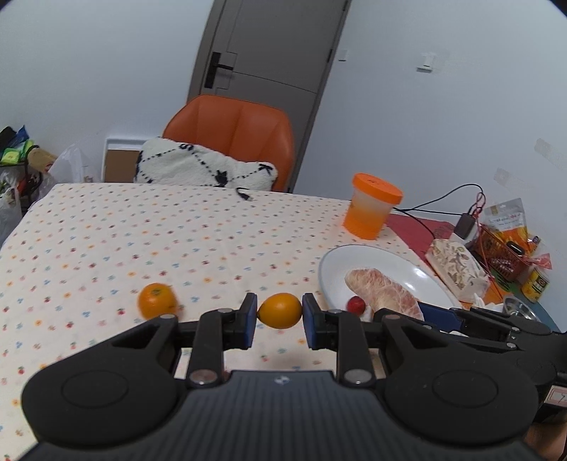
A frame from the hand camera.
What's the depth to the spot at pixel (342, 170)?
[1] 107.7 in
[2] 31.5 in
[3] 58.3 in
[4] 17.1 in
3
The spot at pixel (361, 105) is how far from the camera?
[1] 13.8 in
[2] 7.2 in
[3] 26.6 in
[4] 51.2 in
4
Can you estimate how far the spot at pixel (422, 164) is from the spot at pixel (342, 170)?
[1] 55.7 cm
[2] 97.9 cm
1
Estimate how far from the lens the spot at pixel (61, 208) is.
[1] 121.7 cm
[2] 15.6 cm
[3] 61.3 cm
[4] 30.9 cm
4
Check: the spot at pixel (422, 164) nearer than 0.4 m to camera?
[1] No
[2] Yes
1
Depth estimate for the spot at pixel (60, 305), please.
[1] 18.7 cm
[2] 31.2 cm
1
